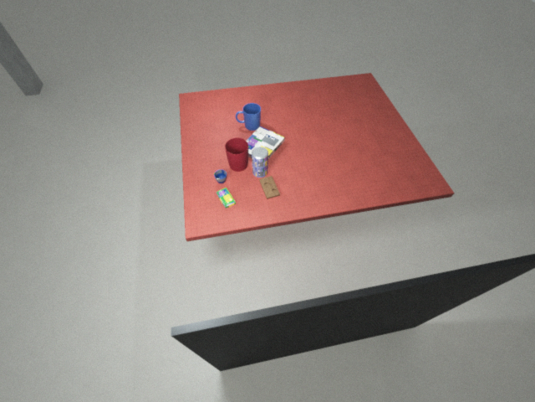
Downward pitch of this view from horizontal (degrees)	55
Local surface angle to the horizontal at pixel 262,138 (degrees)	0
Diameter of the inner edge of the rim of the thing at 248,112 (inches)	3.1
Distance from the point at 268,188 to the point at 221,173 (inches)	8.1
